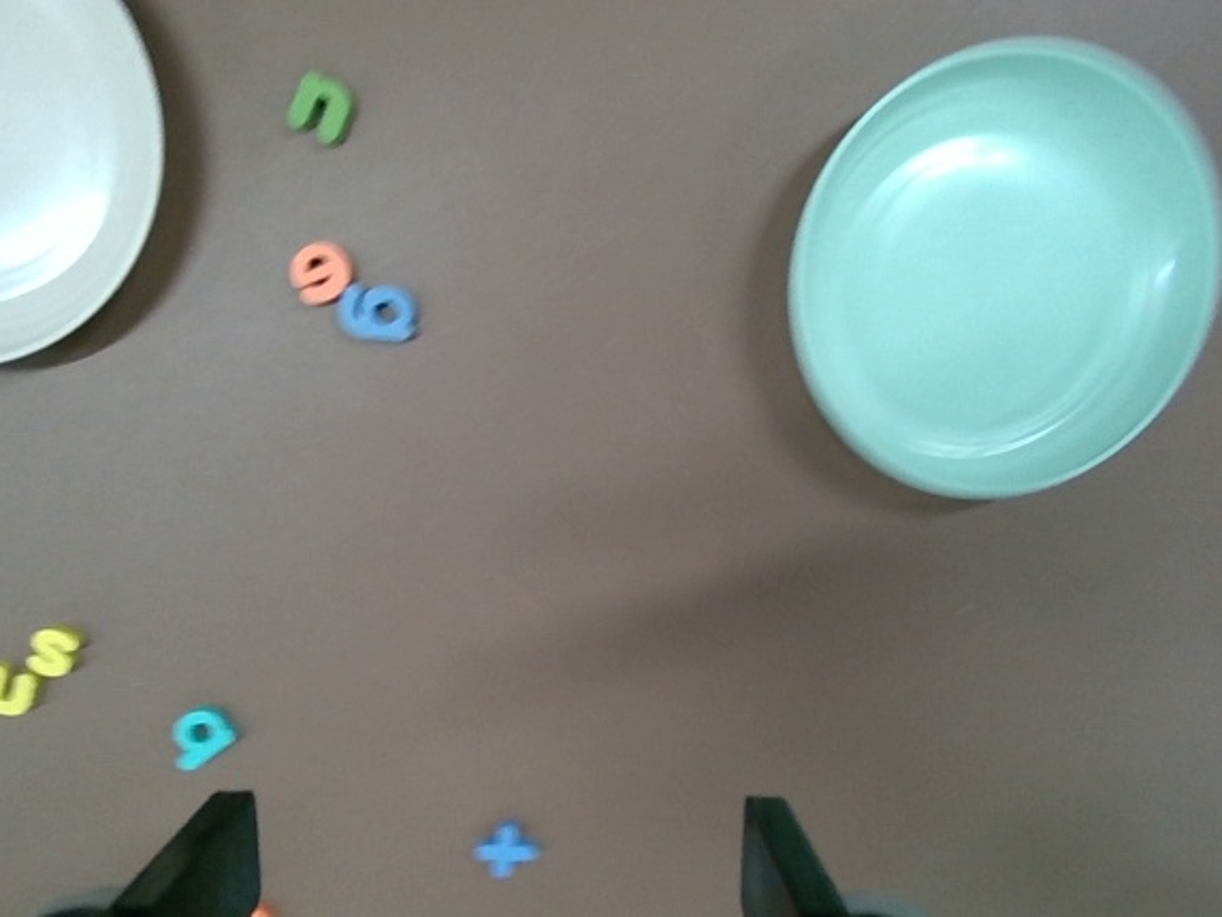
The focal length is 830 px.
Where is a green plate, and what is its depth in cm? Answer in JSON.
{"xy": [1009, 267], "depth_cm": 39.0}
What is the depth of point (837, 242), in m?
0.378
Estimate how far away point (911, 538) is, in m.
0.417
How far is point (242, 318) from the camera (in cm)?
38.5
